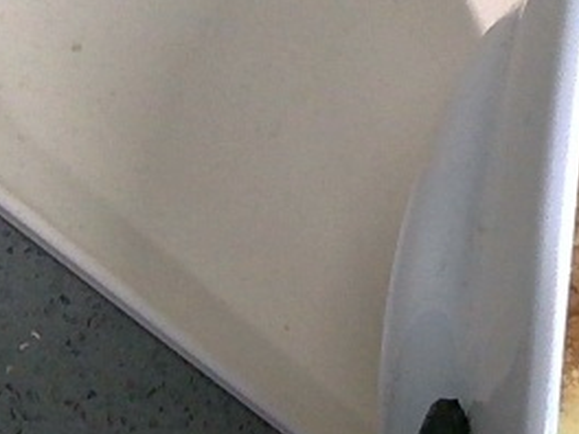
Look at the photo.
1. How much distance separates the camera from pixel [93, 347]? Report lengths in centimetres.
roughly 18 centimetres
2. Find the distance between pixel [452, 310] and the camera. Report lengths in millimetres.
roughly 99 millimetres
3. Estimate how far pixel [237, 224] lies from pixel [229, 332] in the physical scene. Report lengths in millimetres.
roughly 26 millimetres
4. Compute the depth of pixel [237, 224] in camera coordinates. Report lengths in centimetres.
roughly 21 centimetres
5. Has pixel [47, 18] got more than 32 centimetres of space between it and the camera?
no
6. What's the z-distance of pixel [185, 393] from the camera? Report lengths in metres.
roughly 0.20 metres
